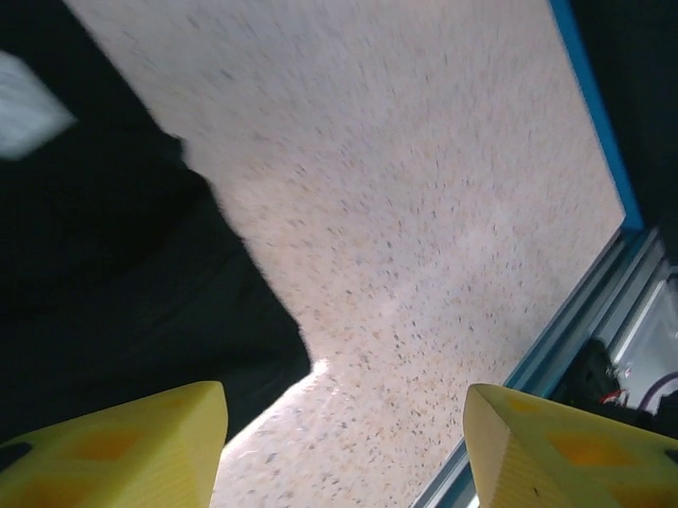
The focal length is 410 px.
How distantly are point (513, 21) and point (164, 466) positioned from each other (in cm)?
45.8

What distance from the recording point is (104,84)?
19.1cm

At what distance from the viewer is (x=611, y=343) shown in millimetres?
435

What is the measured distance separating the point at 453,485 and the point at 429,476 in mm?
25

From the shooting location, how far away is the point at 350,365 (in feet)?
0.82

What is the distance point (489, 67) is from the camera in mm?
362

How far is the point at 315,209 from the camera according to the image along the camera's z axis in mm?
249

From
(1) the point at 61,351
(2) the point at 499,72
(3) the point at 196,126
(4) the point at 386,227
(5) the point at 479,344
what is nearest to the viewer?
(1) the point at 61,351

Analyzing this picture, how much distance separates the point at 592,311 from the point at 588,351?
46 mm

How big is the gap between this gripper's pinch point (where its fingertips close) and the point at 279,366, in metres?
0.14

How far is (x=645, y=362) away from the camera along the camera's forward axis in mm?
473

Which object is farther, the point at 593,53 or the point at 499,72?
the point at 593,53

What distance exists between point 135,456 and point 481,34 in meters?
0.40

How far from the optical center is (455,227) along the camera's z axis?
1.035 ft

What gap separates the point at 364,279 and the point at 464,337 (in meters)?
0.10

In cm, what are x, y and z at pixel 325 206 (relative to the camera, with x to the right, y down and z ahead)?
(-0.8, -2.9, 25.3)

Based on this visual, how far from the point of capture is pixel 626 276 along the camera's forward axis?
470 millimetres

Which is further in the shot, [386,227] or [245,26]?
[386,227]

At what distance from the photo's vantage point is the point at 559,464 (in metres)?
0.06

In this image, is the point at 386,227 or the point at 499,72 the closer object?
the point at 386,227

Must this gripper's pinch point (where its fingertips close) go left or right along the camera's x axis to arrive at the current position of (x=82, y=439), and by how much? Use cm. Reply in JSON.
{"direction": "left", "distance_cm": 4.4}

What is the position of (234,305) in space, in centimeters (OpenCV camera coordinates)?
(-5.3, 2.7, 21.2)

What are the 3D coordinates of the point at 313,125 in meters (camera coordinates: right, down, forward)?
(-0.016, -0.079, 0.254)

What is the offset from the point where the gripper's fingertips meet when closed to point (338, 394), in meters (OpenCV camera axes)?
(-0.002, 0.049, 0.151)

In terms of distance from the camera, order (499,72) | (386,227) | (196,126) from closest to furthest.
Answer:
(196,126) → (386,227) → (499,72)

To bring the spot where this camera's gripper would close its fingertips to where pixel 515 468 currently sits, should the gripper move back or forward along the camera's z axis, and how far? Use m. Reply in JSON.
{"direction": "back", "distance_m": 0.025}

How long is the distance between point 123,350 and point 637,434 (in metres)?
0.18
